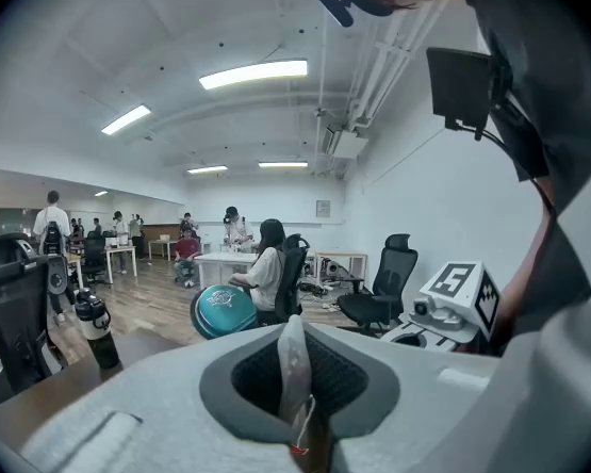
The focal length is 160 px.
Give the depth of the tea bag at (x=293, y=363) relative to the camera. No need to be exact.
7 centimetres.
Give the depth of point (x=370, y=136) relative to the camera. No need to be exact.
272 centimetres.
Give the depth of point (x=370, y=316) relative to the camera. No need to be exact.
122 centimetres.
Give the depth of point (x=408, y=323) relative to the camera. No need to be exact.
18 centimetres.
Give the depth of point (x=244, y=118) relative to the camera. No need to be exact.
289 centimetres.
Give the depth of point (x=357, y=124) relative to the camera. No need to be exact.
215 centimetres.
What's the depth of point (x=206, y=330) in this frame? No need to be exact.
16 centimetres.
